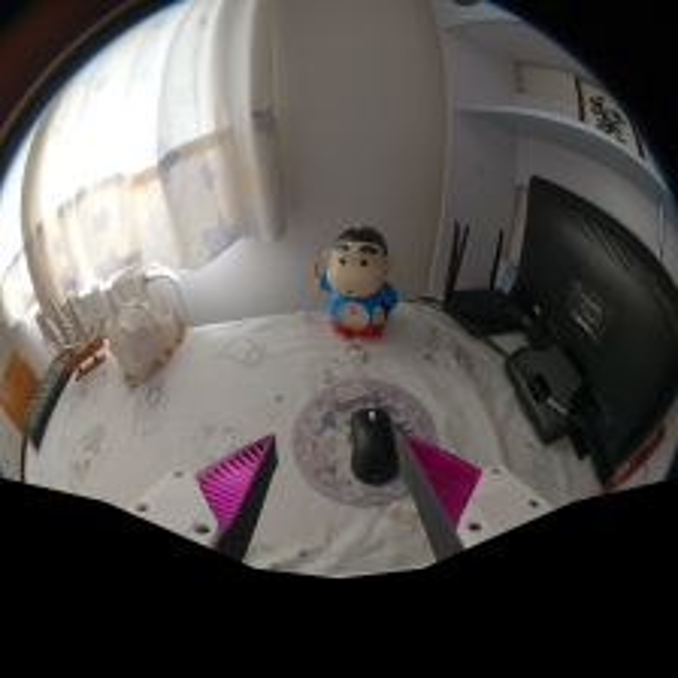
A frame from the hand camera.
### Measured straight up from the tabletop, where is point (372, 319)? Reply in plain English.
Its height is 6.0 centimeters.

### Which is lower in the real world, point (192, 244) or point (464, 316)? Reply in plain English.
Point (464, 316) is lower.

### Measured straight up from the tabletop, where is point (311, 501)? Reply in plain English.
It's 0.0 centimeters up.

